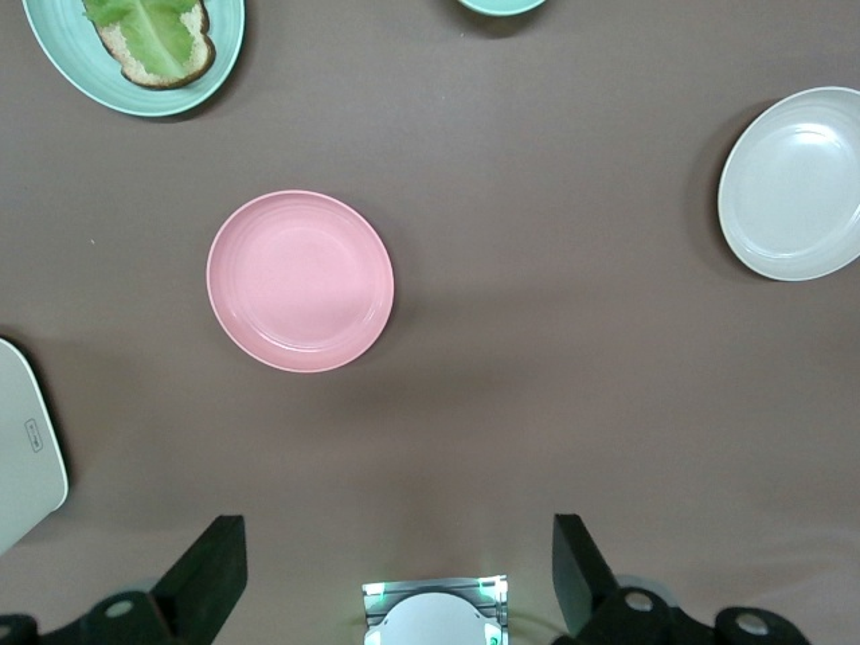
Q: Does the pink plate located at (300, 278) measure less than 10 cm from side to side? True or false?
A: False.
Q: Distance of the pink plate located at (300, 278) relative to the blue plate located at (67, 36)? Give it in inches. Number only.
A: 12.2
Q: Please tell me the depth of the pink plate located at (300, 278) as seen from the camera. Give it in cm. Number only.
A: 57.4
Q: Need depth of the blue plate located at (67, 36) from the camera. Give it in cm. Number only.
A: 49.0
